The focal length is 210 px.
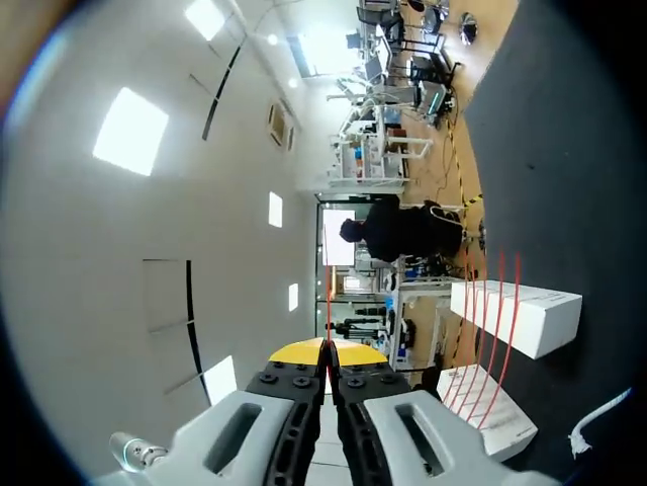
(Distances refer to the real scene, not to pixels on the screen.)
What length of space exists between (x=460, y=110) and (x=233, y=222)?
2941 millimetres

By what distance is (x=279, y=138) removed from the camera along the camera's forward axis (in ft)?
12.205

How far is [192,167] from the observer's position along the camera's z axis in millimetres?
1686

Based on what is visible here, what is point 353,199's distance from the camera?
6.228 meters

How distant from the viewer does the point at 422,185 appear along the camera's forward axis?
3.254 metres

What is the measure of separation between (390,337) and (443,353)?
926 mm

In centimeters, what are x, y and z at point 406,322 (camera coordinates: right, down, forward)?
(153.9, 146.7, 382.8)

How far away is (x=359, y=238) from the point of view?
172.9 cm

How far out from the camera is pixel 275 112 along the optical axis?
3414 mm

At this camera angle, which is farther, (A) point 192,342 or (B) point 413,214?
(A) point 192,342

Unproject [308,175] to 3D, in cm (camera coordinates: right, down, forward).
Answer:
(-47.9, -173.0, 490.0)

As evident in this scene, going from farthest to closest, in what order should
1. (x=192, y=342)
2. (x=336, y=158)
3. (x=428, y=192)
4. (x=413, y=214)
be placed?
1. (x=336, y=158)
2. (x=428, y=192)
3. (x=192, y=342)
4. (x=413, y=214)

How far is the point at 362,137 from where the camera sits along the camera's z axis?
8.587 feet

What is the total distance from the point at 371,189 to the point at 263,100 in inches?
123.66

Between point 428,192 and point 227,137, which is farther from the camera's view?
point 428,192

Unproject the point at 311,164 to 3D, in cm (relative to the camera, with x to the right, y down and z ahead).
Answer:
(-40.9, -200.8, 486.2)

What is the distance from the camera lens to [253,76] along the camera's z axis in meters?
2.408

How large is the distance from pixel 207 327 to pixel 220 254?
0.860m

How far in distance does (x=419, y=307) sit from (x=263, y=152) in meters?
3.765

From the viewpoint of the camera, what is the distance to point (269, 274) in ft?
11.910

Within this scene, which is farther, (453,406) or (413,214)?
(413,214)

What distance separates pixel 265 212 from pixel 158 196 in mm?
2178

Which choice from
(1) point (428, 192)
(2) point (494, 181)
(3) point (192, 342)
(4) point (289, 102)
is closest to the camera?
(2) point (494, 181)
